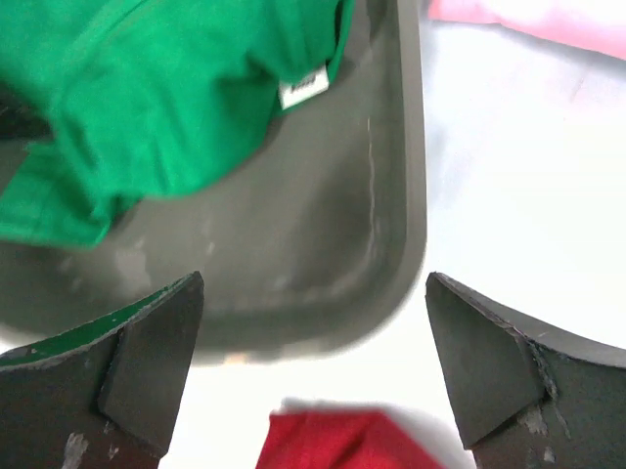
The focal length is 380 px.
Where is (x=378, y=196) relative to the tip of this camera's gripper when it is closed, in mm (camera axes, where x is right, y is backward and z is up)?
(40, -94, 40)

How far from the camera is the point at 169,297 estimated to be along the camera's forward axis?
118 millimetres

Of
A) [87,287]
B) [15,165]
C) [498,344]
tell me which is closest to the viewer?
[498,344]

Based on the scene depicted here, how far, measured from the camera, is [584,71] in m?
0.21

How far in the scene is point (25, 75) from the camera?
0.801 ft

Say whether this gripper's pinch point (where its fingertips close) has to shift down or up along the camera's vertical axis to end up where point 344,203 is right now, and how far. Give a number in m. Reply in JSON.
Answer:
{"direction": "up", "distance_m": 0.036}

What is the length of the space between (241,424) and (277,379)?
0.151 feet

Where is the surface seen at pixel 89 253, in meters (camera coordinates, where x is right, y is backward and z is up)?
(-0.175, -0.298, -0.016)

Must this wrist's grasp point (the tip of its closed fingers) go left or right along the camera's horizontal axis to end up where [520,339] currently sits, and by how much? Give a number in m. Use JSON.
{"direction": "right", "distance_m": 0.045}

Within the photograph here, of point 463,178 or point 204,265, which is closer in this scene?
point 463,178

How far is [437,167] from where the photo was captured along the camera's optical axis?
9.26 inches

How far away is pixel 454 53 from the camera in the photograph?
0.23 metres

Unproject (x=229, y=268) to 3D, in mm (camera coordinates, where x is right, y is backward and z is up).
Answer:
(-61, -275, -25)

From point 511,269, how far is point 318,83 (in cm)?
16.1

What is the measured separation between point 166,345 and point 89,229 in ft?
0.64

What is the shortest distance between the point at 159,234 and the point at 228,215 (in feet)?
0.19

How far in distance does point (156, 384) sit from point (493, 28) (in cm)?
24.9

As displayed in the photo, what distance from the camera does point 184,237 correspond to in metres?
0.29

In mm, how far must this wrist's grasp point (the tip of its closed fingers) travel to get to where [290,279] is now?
113

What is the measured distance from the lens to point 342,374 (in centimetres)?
25.3

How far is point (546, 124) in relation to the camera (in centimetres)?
21.6

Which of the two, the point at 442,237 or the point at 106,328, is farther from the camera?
the point at 442,237

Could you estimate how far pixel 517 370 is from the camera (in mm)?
83

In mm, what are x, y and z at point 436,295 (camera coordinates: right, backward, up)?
(44, -139, -23)

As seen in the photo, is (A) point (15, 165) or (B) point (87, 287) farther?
(B) point (87, 287)

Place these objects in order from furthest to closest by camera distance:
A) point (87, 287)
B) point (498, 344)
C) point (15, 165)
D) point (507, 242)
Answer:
point (87, 287) → point (15, 165) → point (507, 242) → point (498, 344)

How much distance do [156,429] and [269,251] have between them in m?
0.17
